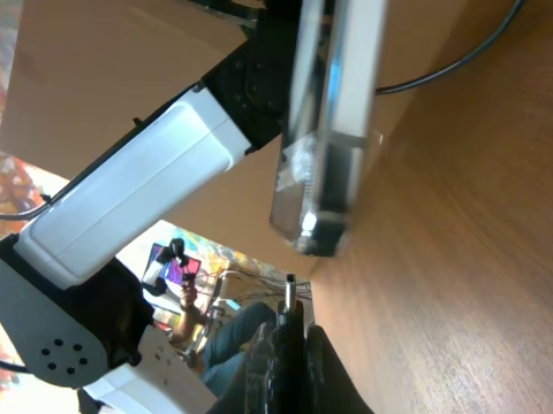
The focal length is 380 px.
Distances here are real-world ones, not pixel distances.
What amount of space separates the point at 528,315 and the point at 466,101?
354mm

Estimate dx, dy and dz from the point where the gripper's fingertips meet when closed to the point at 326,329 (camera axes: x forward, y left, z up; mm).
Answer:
(608, -90, -197)

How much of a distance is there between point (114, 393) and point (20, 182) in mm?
2614

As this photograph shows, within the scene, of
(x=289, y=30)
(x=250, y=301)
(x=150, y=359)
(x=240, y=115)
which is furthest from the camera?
(x=250, y=301)

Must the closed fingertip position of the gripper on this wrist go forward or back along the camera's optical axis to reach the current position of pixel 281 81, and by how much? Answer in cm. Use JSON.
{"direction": "forward", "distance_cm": 13.8}

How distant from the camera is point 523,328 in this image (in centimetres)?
31.8

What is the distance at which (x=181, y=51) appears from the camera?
0.72m

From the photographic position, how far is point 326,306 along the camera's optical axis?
29.24 inches

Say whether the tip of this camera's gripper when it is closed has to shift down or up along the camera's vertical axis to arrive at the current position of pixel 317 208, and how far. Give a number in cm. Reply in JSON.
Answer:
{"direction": "up", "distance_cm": 3.4}

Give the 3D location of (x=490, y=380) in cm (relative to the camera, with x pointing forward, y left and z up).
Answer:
(33.0, -19.6, -15.9)

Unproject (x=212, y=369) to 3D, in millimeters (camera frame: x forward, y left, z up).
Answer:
(1516, 254, -654)

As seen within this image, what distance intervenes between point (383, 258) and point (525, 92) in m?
0.31

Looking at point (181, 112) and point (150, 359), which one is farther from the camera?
point (150, 359)

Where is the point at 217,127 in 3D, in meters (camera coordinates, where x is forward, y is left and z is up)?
(0.248, 0.038, 0.053)

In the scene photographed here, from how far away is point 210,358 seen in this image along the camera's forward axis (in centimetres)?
155.3

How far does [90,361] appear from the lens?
29.8cm

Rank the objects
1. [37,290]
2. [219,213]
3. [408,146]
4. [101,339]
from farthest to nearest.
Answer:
[219,213] → [408,146] → [101,339] → [37,290]

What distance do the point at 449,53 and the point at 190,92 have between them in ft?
1.97

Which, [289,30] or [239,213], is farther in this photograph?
[239,213]

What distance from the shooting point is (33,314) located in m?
0.28

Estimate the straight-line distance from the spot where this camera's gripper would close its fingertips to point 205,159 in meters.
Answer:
0.18

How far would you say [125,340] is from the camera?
1.050 ft

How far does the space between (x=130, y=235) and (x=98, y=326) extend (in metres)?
0.08

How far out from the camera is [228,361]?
4.894ft

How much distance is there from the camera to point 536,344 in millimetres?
301

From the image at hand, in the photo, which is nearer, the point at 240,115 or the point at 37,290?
the point at 240,115

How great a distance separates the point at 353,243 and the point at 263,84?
1.827 ft
